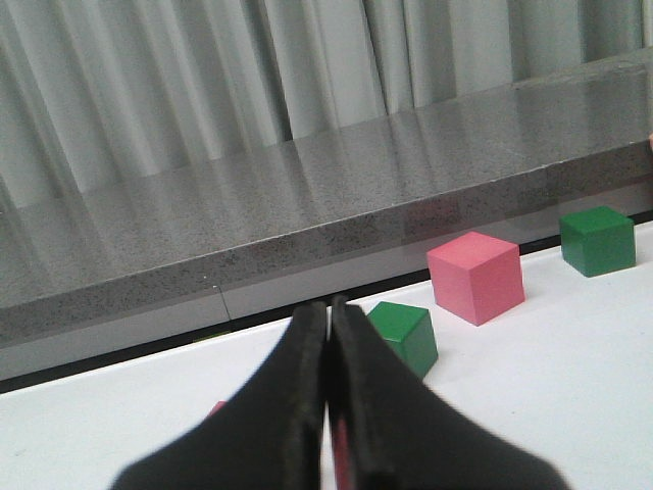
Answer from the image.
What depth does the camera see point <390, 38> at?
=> 109.1 cm
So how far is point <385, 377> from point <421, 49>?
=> 112.0 cm
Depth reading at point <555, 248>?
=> 56.4 cm
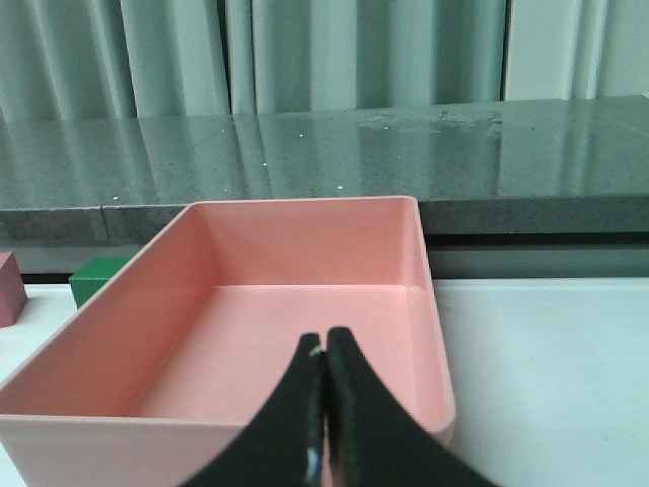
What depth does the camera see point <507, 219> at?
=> 51.6 cm
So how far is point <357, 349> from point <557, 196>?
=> 47.2 cm
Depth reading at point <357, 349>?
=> 9.9 cm
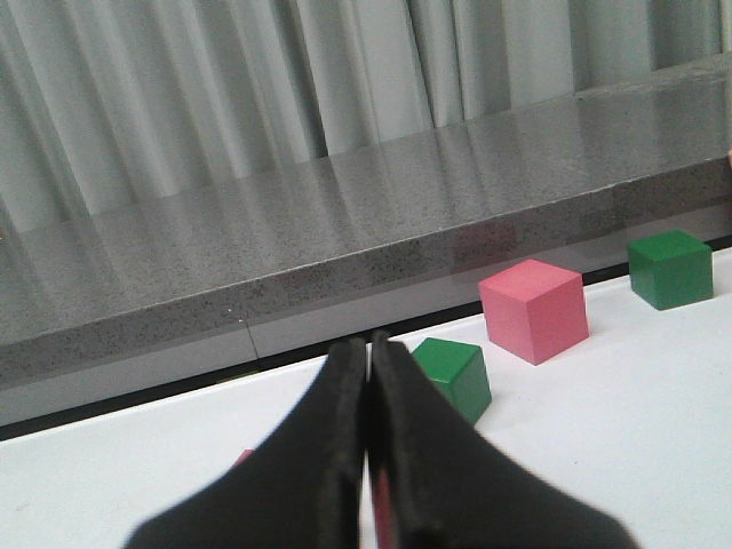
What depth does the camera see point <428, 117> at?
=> 114.5 cm
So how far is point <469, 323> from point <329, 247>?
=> 15.8 cm
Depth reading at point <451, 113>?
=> 113.5 cm
